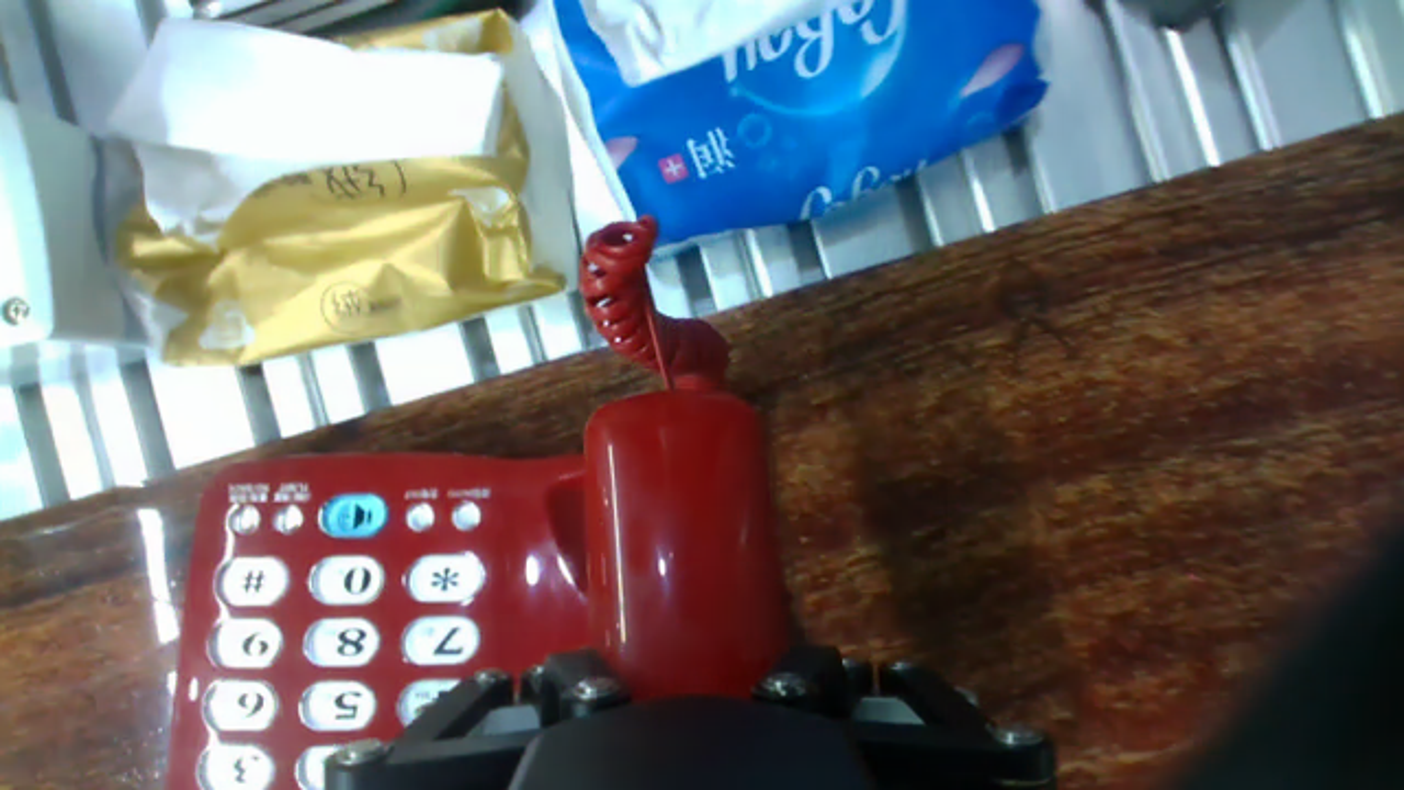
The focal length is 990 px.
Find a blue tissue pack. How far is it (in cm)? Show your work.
Position in the image: (812, 88)
Opposite edges: (595, 122), (1012, 122)
Size in the image = 1012 − 595 = 417 px
Real size ≈ 12.9 cm
Depth = focal length × real size ÷ size in the image = 990 × 12.9 ÷ 417 = 30.6 cm
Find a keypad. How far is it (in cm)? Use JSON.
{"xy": [330, 637], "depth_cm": 30.9}
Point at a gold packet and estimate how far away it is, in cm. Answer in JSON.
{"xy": [330, 209], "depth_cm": 30.7}
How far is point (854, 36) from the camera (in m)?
0.294
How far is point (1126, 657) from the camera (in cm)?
33.3
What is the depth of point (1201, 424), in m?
0.334
